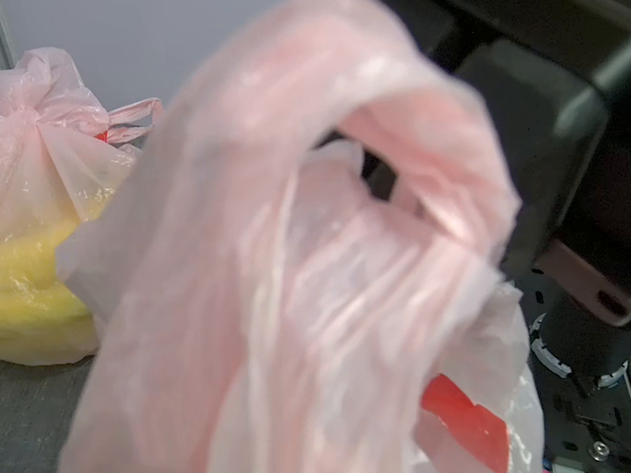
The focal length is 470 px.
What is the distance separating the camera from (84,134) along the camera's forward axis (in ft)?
1.208

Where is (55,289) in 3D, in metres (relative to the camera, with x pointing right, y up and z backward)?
(-0.188, -0.035, -0.309)

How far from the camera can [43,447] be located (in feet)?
0.970

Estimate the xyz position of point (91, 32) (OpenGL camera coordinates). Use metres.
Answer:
(-0.323, 0.271, -0.659)

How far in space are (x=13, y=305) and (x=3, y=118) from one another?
0.436 ft

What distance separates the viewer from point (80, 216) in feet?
1.058

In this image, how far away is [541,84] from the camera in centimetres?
7.3

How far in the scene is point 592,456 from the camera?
350 millimetres

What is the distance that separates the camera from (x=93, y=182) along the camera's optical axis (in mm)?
341

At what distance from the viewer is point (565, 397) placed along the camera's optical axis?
0.381 meters

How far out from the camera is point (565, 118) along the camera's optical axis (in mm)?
71

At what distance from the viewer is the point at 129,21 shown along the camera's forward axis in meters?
0.641

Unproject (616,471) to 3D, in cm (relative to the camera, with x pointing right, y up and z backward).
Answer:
(20.5, -15.4, -34.6)
